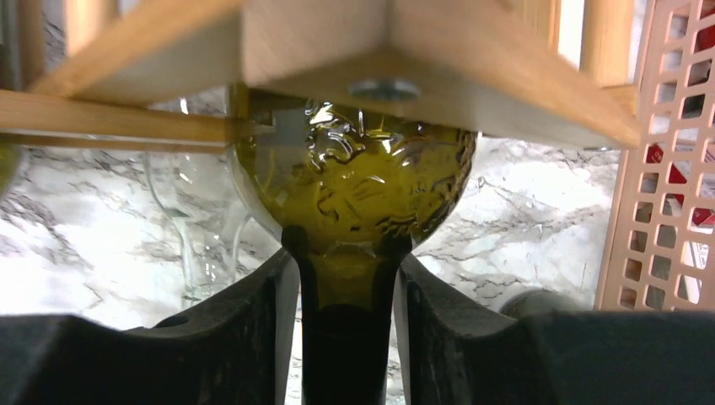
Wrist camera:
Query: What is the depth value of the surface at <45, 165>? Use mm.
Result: 255 mm
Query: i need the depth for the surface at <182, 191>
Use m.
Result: 0.262 m
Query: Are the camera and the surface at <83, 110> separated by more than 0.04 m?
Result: yep
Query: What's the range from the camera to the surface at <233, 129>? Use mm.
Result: 110 mm
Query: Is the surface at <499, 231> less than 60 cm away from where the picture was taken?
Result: yep
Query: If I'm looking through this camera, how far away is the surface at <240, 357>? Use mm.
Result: 80 mm
